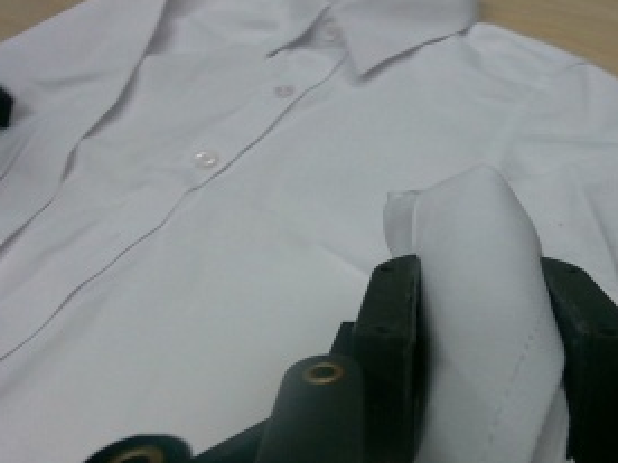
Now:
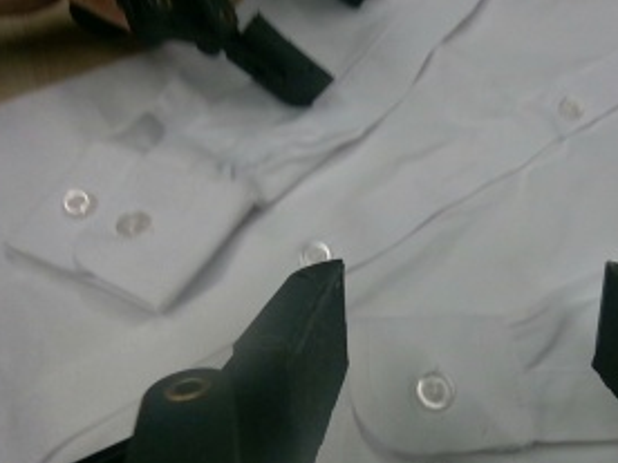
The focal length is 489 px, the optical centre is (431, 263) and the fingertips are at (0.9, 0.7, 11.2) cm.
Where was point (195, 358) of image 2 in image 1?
out of view
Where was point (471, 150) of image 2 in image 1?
[114, 224]
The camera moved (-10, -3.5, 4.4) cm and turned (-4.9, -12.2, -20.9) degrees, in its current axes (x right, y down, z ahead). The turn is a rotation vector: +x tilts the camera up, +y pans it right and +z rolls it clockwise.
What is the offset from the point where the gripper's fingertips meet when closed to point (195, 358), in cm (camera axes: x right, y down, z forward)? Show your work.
Same point in image 1: out of view, so can't triangulate
Depth by eye ≈ 16.2 cm
Right of the camera = (x - centre x) * depth / focal length = (195 - 431) * 16.2 / 489 = -7.8 cm
Down from the camera = (y - centre y) * depth / focal length = (358 - 263) * 16.2 / 489 = 3.1 cm
Offset = (right, down, depth) - fingertips = (-7.8, 3.1, 16.2) - (0.9, 0.7, 11.2) = (-8.7, 2.4, 5.0) cm
Is that point where the fingertips would close? no
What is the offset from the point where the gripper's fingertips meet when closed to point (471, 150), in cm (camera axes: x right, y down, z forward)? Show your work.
Same point in image 1: (114, 224)
Lens distortion: small
Without the rotation = (114, 224) rotated by (4.9, 12.2, 20.9) degrees = (277, 104)
Disparity in x = 277 - 471 = -194 px
Pixels from centre = 277 - 431 = -154 px
Depth = (focal length * move right - pixels from centre * move ahead) / disparity = (489 * (-10) - (-154) * 4.4) / (-194) = (-4890 - (-677.6)) / (-194) = -4212.4 / (-194) = 21.7 cm
Right of the camera = (x - centre x) * depth / focal length = (471 - 431) * 21.7 / 489 = 1.8 cm
Down from the camera = (y - centre y) * depth / focal length = (150 - 263) * 21.7 / 489 = -5.0 cm
Offset = (right, down, depth) - fingertips = (1.8, -5.0, 21.7) - (0.9, 0.7, 11.2) = (0.9, -5.7, 10.5) cm
Is that point where the fingertips would close? no
